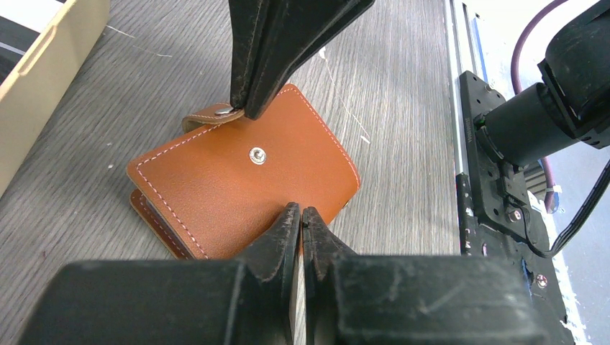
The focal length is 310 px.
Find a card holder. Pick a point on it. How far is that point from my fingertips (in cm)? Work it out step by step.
Where the fingertips would meet: at (299, 211), depth ≈ 14.9 cm
Card holder: at (219, 180), depth ≈ 13.3 cm
Ahead = object depth - fingertip depth = 13.3 - 14.9 = -1.6 cm
Right of the fingertips ≈ -3.4 cm
Down from the fingertips ≈ -1.5 cm
Straight-line distance = √(ahead² + right² + down²) = √((-1.6)² + (-3.4)² + (-1.5)²) = 4.0 cm
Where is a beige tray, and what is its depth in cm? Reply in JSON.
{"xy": [34, 85], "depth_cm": 10.8}
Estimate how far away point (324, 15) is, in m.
0.092
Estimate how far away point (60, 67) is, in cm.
12.2
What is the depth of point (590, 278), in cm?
29.7
